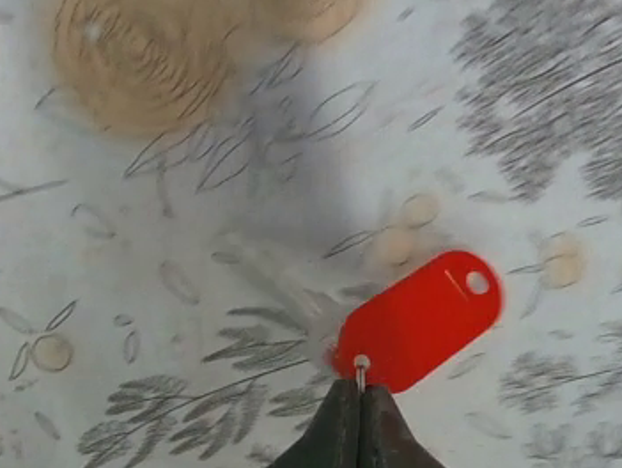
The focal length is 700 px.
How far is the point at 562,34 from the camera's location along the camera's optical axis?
0.603 ft

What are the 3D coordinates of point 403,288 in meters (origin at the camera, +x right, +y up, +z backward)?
(0.024, -0.014, -0.179)

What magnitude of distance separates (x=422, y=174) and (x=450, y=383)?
56mm

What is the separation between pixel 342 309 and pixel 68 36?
0.300ft

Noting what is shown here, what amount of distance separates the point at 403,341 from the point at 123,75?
3.72 inches

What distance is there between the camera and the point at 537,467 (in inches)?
7.34

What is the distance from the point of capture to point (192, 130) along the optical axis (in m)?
0.174

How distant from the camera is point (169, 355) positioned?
0.573 ft

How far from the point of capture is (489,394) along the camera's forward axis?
18.4 centimetres

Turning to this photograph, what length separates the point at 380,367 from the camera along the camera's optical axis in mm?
180

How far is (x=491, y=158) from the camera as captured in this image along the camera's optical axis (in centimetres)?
18.2

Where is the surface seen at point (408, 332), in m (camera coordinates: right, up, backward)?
(0.026, -0.026, -0.180)

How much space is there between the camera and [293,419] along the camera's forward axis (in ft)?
0.585

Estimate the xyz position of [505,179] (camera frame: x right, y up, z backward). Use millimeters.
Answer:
(52, 14, -183)

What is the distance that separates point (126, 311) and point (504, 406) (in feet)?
0.338

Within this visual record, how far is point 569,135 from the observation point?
185 millimetres

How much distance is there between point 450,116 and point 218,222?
0.065m

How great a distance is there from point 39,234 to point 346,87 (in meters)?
0.082
